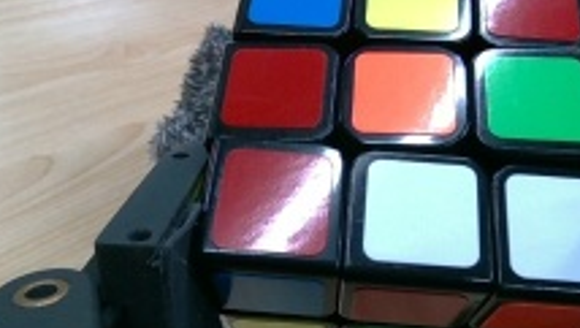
What's the range from the camera to the puzzle cube located at [413, 117]? Answer: About 9 centimetres from the camera.
How far is the puzzle cube located at [413, 117] to the spot at pixel [239, 231]? Answer: About 3 centimetres.
For this image, determine the depth of the spot at pixel [540, 169]. Answer: It's 8 centimetres away.
Guess how far the spot at pixel [448, 164] is from the lens. Answer: It's 8 centimetres away.
Find the distance between the spot at pixel [540, 169] and the spot at pixel [453, 63]. Answer: Roughly 2 centimetres in a straight line.
How far is it from the spot at pixel [166, 296] over to the spot at pixel [448, 164]? Answer: About 4 centimetres apart.
How far away does the spot at pixel [283, 201] sit from the point where this was shot? Answer: It's roughly 8 centimetres from the lens.
